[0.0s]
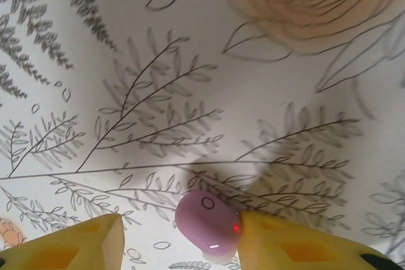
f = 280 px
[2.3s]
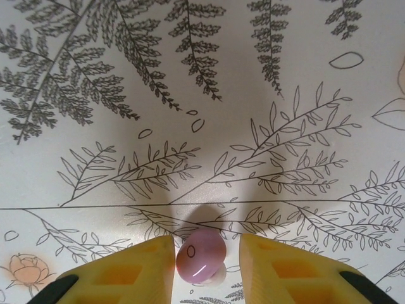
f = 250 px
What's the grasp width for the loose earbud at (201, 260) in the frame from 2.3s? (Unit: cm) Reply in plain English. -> The real width of the loose earbud at (201, 260) in the frame from 2.3s is roughly 2.1 cm.
